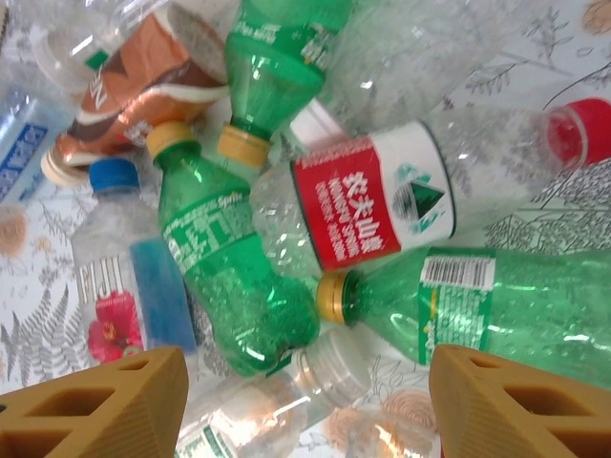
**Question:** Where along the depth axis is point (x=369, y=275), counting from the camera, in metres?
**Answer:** Estimated at 0.207 m.

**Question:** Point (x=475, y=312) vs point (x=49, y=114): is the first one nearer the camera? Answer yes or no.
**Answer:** Yes

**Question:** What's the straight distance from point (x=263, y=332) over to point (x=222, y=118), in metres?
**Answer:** Estimated: 0.154 m.

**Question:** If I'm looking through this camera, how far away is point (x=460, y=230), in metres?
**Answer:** Point (x=460, y=230) sits about 0.176 m away.

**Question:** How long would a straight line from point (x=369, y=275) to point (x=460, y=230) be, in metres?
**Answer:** Best guess: 0.054 m.

